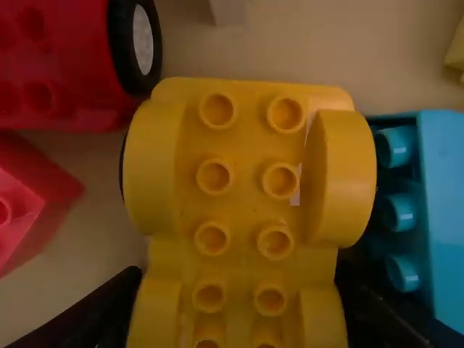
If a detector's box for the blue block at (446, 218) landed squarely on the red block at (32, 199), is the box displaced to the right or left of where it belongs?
left
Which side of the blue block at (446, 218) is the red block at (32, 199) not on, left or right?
right
